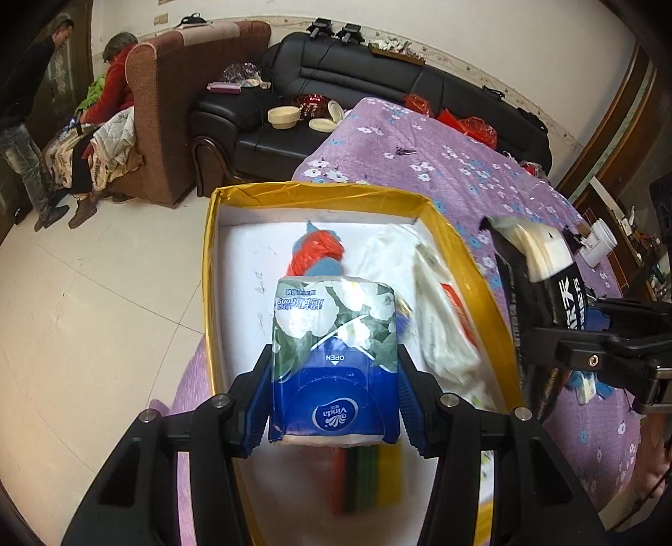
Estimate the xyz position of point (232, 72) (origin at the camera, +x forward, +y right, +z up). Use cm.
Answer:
(93.4, -53.9, 109.4)

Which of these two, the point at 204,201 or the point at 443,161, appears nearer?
the point at 443,161

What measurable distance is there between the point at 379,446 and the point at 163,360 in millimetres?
981

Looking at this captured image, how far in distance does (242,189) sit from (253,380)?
0.16m

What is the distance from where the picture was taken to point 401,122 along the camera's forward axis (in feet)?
1.64

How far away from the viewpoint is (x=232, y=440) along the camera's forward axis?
6.2 cm

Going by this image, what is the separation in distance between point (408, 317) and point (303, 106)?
1.28 meters

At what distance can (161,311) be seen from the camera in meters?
0.90

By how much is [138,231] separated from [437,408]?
4.909 feet

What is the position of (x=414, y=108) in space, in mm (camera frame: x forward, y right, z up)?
(1005, 385, 845)

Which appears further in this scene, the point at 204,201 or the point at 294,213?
the point at 204,201

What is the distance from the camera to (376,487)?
0.12 metres

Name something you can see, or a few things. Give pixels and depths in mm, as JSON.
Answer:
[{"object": "black packet", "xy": [541, 273], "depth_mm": 91}, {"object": "brown armchair", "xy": [168, 105], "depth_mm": 722}, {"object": "gold-rimmed box", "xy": [454, 238], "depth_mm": 245}, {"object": "black sofa", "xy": [336, 84], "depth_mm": 1110}, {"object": "purple flowered cloth", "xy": [440, 160], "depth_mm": 432}]

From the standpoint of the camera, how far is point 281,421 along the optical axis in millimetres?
89

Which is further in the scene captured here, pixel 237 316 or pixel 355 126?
pixel 355 126

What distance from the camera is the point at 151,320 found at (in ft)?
2.85

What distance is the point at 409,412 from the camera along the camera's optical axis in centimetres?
8.1

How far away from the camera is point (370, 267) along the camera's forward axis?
0.22 m
